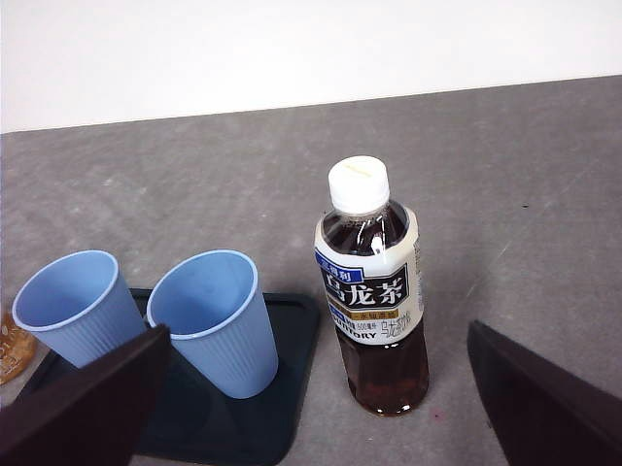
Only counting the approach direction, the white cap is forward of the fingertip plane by one hundred seven millimetres.
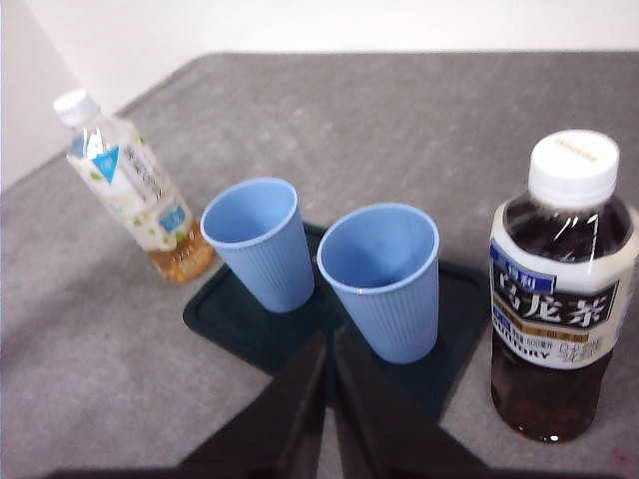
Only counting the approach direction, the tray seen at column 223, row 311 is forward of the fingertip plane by two hundred seventy-six millimetres.
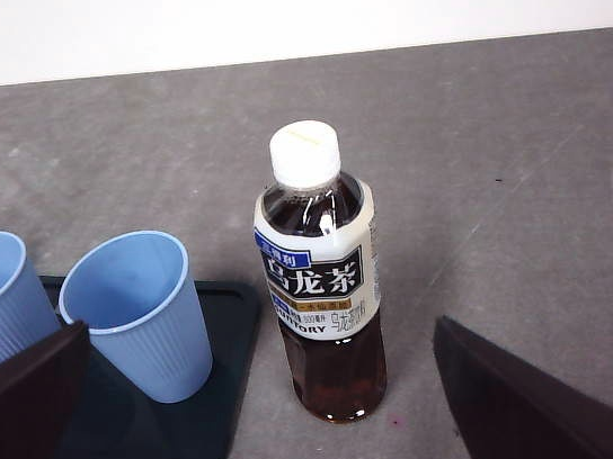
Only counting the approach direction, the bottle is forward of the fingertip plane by one hundred one millimetres.
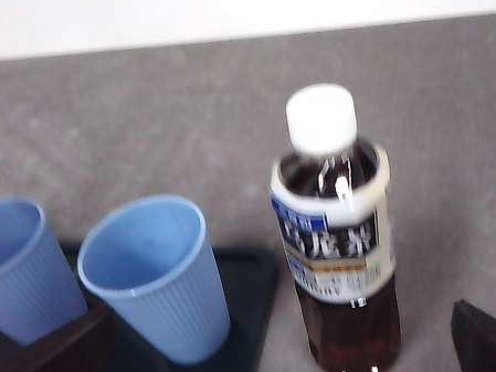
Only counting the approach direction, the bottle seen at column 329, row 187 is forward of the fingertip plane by one hundred four millimetres.
